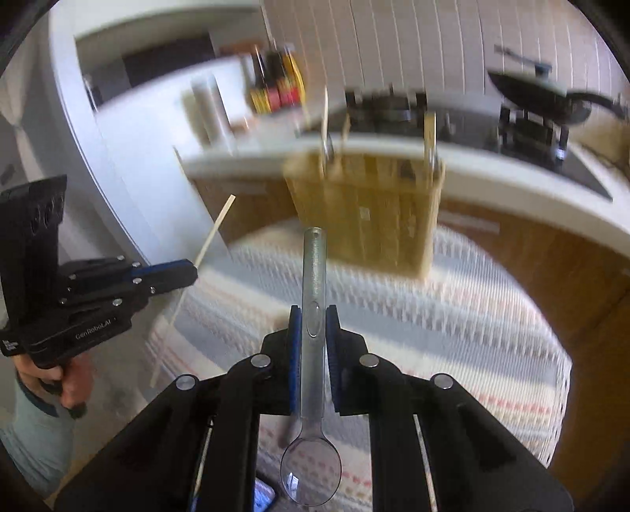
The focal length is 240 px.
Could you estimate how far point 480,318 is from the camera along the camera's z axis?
239mm

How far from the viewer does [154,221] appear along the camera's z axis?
555 mm

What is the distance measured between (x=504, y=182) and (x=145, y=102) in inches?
30.96

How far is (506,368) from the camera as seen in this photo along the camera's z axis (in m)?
0.187

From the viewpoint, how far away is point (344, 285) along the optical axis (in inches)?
12.72

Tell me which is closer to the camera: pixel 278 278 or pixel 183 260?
pixel 183 260

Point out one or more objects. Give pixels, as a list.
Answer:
- clear plastic spoon (312,276)
- chopstick (214,232)

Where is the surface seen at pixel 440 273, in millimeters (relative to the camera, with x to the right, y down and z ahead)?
(171, 22, 299)

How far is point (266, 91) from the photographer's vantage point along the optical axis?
2.165 feet

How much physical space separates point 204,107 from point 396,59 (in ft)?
2.159

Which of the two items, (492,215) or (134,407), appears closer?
(134,407)

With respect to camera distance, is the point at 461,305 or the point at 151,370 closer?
the point at 461,305

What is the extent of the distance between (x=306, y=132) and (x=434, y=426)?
546mm

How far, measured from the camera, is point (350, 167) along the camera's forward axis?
0.986 feet

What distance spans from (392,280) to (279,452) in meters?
0.253

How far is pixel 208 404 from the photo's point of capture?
0.061 metres

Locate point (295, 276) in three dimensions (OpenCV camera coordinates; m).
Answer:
(-0.027, 0.029, 0.354)

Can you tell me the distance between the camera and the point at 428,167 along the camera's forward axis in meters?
0.227
